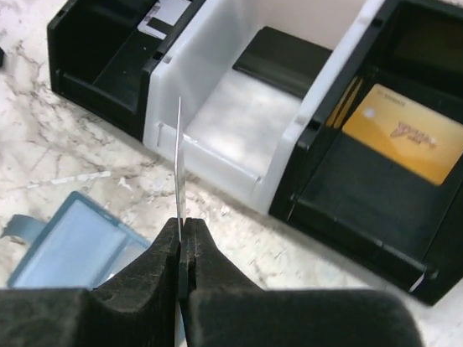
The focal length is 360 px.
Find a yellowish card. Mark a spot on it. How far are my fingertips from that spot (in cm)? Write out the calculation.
Where the fingertips would meet: pixel (185, 225), depth ≈ 14.9 cm
Yellowish card: pixel (410, 133), depth ≈ 29.3 cm
Forward = object depth - fingertip depth = 29.3 - 14.9 = 14.4 cm
Right of the fingertips ≈ 17.6 cm
Down from the fingertips ≈ -5.6 cm
Total distance = sqrt(forward^2 + right^2 + down^2) = sqrt(14.4^2 + 17.6^2 + (-5.6)^2) = 23.4 cm
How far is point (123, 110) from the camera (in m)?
0.31
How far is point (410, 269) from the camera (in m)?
0.22
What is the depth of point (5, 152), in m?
0.38
